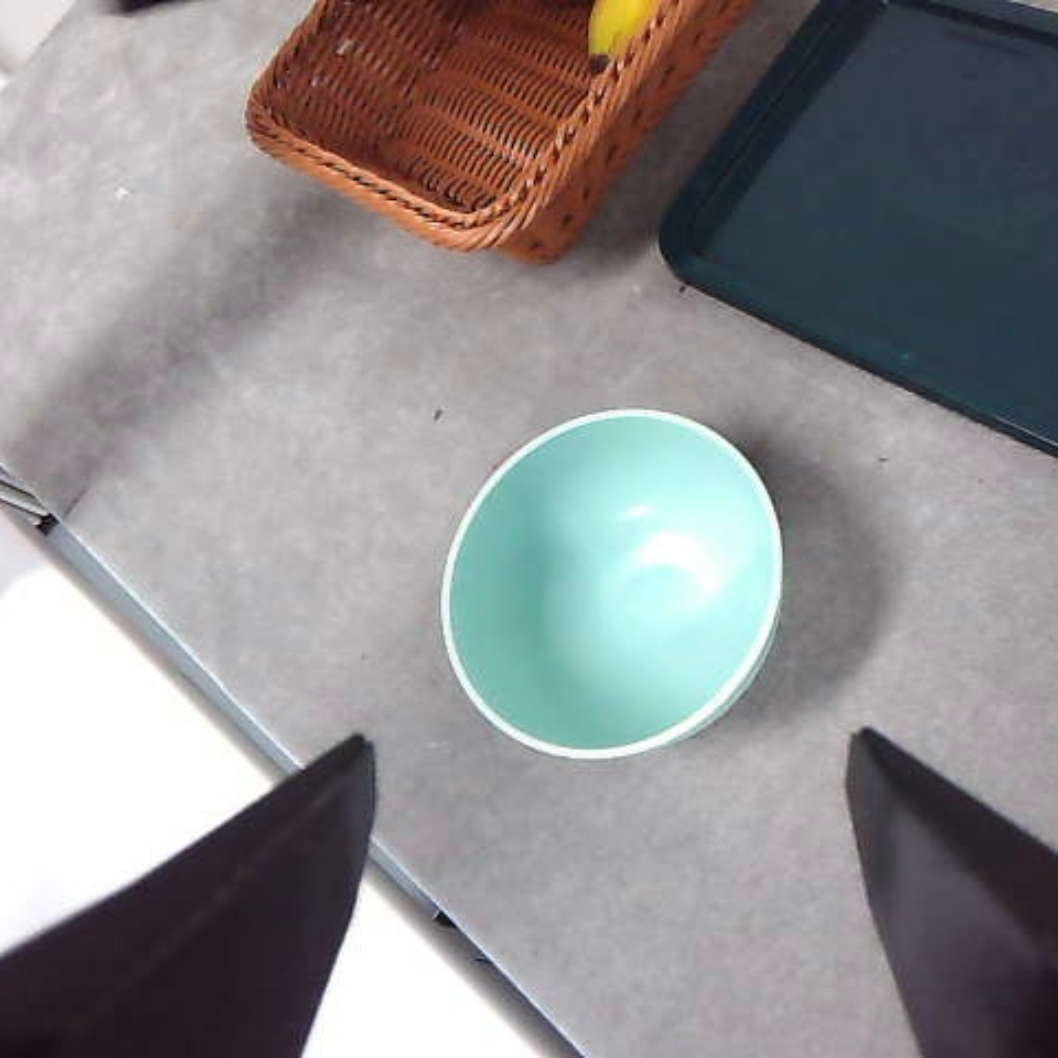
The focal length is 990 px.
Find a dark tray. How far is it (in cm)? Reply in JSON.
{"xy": [1015, 208], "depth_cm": 37.2}
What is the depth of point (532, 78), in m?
0.484
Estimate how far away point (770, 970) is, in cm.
31.5
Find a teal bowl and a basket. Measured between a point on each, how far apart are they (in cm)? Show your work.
Teal bowl: pixel (613, 574), depth ~ 37.9 cm
Basket: pixel (461, 115), depth ~ 49.4 cm
Difference in the image plane ~ 23.4 cm
Depth difference = 49.4 - 37.9 = 11.5 cm
Total distance = sqrt(difference in the image plane**2 + depth difference**2) = sqrt(23.4**2 + 11.5**2) = 26.1 cm
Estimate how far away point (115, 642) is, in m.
0.464
